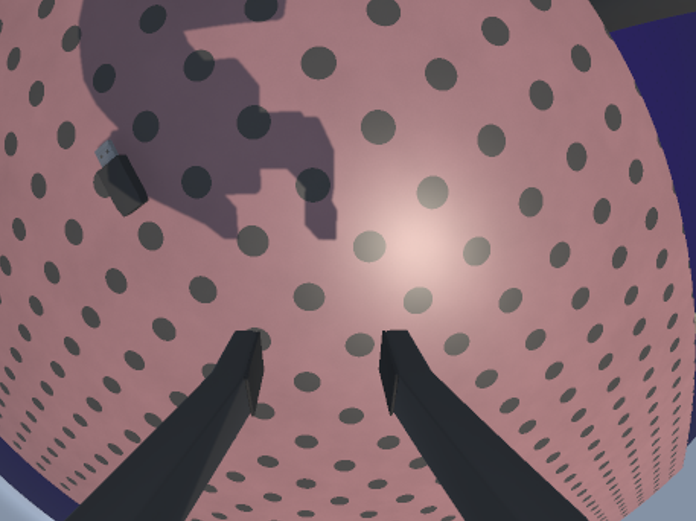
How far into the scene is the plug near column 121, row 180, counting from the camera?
15.1 cm
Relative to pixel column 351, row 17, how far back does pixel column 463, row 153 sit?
2.7 cm
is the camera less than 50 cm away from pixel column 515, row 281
yes
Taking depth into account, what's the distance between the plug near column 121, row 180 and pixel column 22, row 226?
11.5 cm
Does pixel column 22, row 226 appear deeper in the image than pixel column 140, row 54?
yes
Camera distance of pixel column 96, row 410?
22.3 cm
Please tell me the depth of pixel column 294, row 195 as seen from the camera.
17.0 cm
